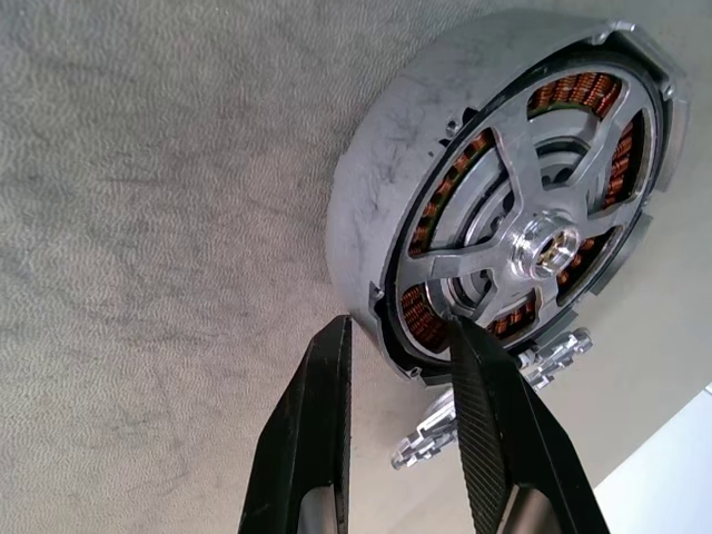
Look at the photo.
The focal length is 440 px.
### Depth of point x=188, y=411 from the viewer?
126 mm

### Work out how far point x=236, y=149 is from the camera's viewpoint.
91 mm

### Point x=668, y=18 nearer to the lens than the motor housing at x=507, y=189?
no

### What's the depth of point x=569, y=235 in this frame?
100 mm

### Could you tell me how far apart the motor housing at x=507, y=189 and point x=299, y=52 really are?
52 mm

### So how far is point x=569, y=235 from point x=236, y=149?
76 mm

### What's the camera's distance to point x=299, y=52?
87 mm

